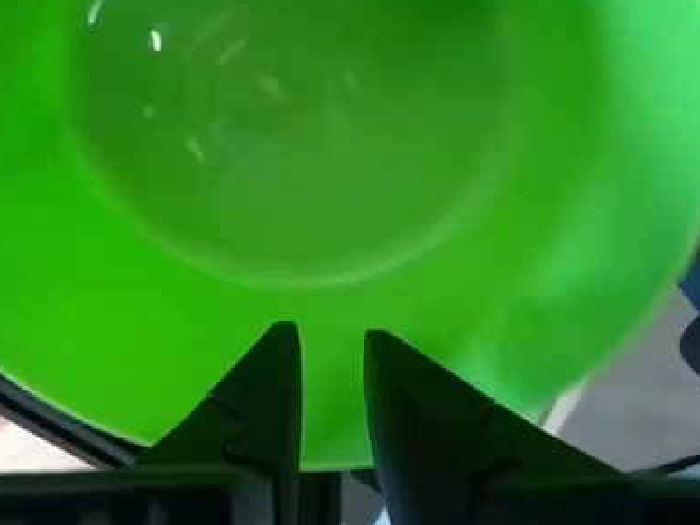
the small bright green plastic bowl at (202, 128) along-axis offset from fingertips (cm): 3.1
lateral and vertical end effector move to the small bright green plastic bowl (cm; use signs: + is right and down): (-2.8, -3.7)
